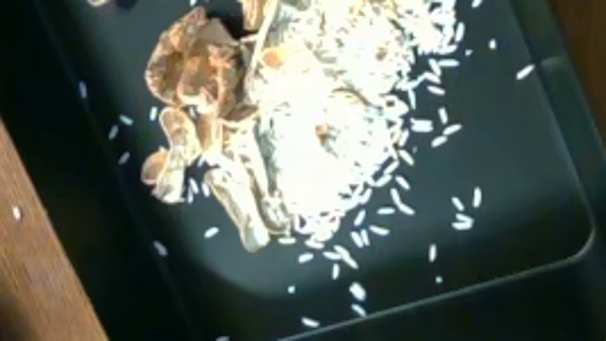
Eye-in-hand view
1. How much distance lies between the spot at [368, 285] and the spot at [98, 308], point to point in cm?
10.3 cm
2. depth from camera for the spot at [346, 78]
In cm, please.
26.3 cm
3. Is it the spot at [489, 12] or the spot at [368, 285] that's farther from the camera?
the spot at [368, 285]
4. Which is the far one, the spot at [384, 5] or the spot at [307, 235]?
the spot at [307, 235]
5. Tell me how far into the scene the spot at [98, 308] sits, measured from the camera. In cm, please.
28.1 cm
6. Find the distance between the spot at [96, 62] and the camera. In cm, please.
28.7 cm
